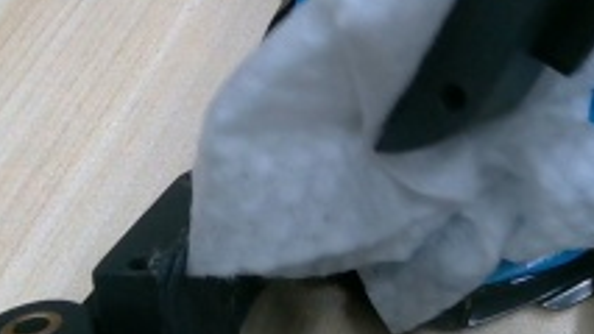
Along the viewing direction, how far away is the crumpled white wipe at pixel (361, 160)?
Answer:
7.0cm
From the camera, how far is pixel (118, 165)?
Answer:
12.4cm
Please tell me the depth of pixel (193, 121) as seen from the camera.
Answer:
12.6cm
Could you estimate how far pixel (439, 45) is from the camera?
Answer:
6.2cm
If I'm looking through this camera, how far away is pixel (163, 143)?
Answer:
12.5cm
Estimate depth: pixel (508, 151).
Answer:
7.2cm
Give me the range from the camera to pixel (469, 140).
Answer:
7.2cm
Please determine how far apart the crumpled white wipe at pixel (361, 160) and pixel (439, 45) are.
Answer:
1.6cm
